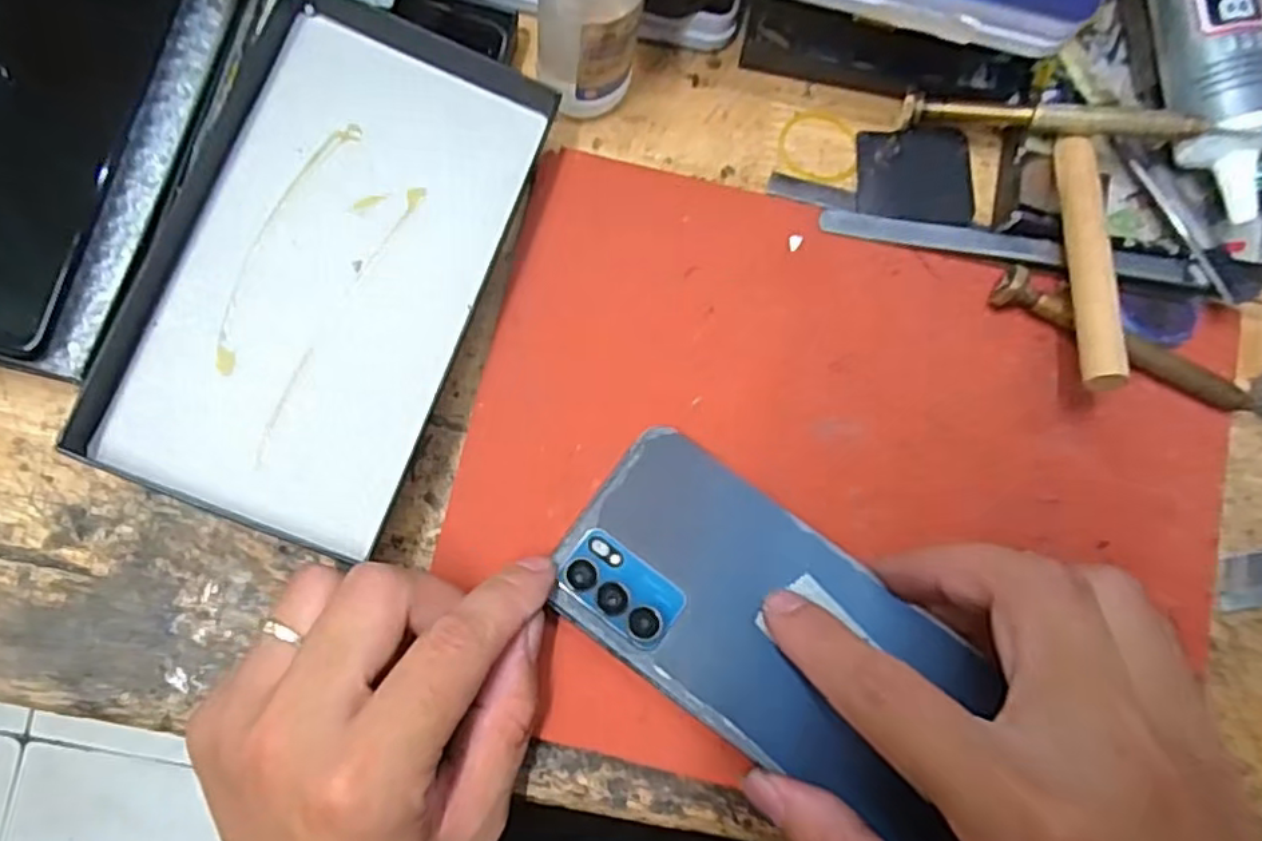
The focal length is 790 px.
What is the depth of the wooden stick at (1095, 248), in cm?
25.9
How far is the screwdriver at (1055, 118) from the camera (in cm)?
27.3
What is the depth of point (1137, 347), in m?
0.267
